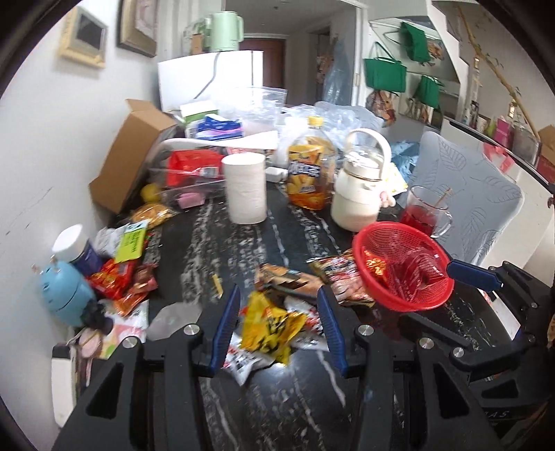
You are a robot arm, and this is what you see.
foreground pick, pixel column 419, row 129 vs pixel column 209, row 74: pixel column 209, row 74
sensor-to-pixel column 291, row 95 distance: 118 in
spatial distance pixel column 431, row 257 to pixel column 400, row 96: 91 in
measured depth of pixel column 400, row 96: 64 in
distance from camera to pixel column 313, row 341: 9 in
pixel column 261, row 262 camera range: 14 in
